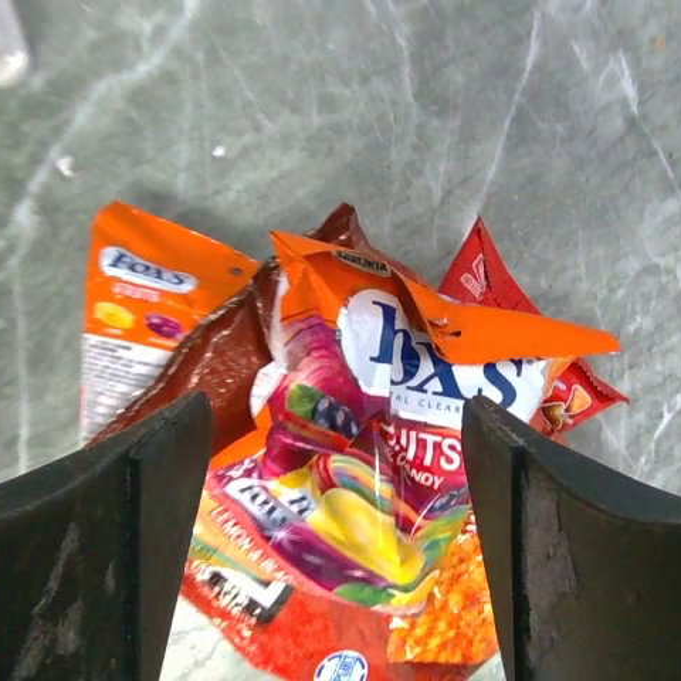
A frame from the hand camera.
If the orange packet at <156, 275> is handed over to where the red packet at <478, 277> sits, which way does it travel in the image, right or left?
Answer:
right
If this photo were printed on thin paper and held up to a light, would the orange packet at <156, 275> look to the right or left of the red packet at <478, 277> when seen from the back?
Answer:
right
